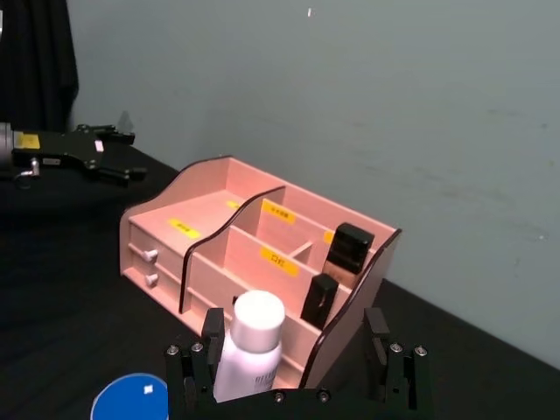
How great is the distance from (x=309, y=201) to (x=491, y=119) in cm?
25.3

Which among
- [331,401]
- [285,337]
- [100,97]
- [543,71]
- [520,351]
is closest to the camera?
[331,401]

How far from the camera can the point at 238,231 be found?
398mm

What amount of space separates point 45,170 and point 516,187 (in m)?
0.789

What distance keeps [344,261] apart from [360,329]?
5.17 inches

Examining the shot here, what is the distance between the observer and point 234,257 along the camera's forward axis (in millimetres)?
411

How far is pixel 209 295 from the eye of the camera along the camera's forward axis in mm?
368

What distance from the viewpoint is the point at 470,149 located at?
45.6cm

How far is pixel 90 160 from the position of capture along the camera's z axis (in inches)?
17.16

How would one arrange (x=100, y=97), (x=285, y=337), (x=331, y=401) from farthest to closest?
(x=100, y=97) > (x=285, y=337) > (x=331, y=401)

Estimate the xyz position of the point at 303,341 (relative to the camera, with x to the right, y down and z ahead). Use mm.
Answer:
(23, 117, 306)

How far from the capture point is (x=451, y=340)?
1.476 ft

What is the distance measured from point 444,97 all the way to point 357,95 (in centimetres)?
12.5

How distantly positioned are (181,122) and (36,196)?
31.9 cm

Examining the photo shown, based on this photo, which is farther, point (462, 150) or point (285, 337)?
point (462, 150)

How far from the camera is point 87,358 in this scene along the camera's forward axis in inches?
12.98

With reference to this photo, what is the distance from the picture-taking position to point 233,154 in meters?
0.699

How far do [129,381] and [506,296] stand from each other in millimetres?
480

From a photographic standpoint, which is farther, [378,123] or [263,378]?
[378,123]

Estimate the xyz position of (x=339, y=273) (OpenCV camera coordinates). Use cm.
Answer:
(6.7, 6.8, 36.9)

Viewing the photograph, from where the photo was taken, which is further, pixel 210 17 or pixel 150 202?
pixel 210 17

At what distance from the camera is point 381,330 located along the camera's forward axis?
14.6 cm

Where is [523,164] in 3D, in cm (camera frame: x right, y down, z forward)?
(30.7, -5.7, 42.6)
